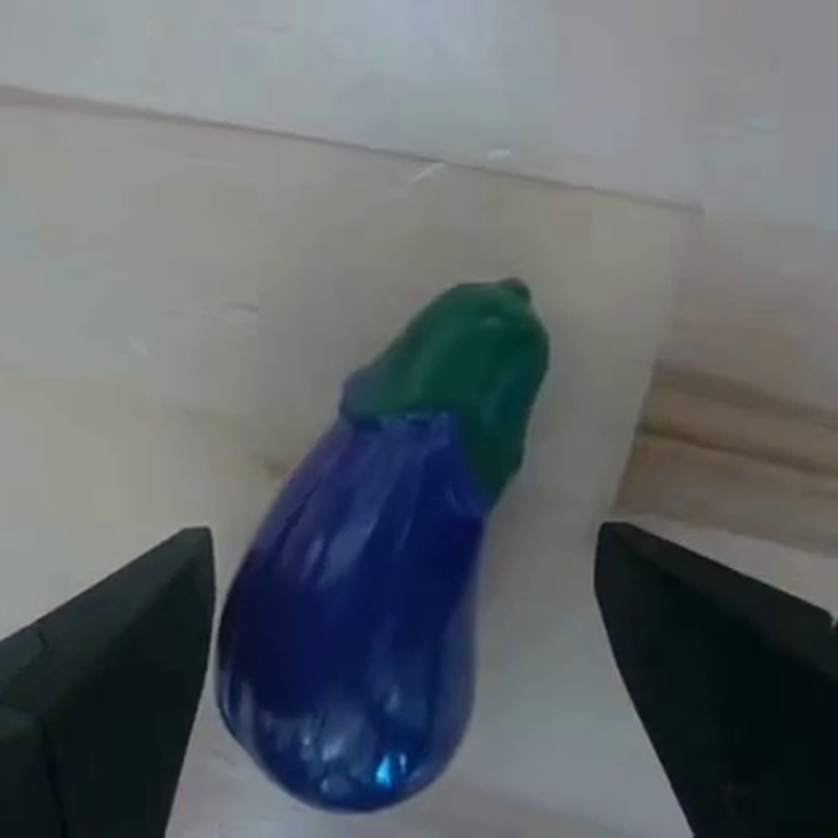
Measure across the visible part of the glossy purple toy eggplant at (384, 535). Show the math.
Physical size ≈ 2.7 cm
Edge pixels: (272, 511), (479, 557)
Size in pixels = √((479 - 272)² + (557 - 511)²) = 212 px
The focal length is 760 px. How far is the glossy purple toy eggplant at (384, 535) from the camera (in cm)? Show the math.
Depth = focal length × physical size / size in pixels = 760 × 2.7 / 212 = 9.7 cm
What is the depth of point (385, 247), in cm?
11.0
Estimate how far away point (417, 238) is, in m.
0.109
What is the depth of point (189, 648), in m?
0.091
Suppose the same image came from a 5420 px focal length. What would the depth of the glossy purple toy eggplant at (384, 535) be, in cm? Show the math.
Depth = focal length × physical size / size in pixels = 5420 × 2.7 / 212 = 69.0 cm
